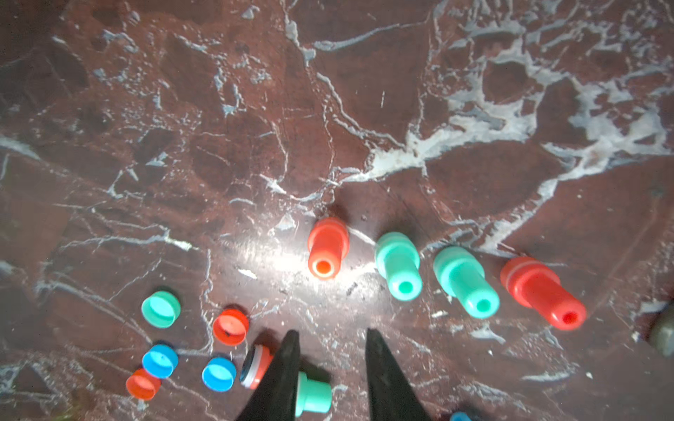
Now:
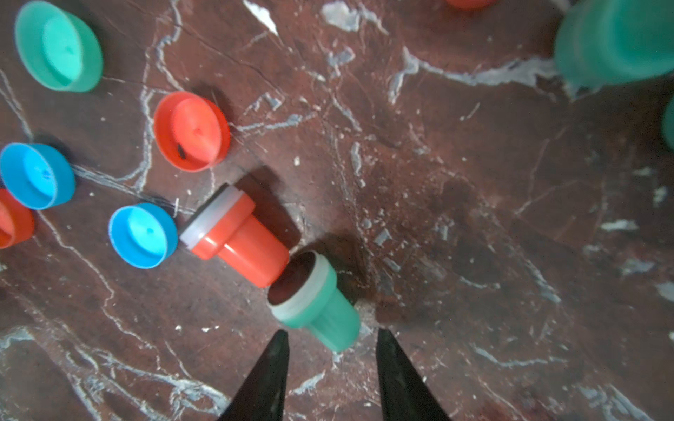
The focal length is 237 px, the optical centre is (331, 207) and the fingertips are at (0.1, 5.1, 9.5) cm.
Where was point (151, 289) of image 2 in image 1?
[228, 396]
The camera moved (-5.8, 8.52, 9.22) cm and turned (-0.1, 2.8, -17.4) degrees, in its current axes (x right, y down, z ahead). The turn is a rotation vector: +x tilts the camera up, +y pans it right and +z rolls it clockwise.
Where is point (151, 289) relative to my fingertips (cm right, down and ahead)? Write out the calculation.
Same point in image 1: (228, 396)
Lens distortion: small, but non-square pixels can throw off triangulation
Depth ≈ 11.8 cm
Right of the camera ≈ -9.0 cm
Down from the camera ≈ 3.8 cm
From the fingertips = (right, down, depth) - fingertips = (-9.0, 3.8, 11.8) - (0.1, 5.1, 9.5) = (-9.1, -1.3, 2.3) cm
Between the fingers? no
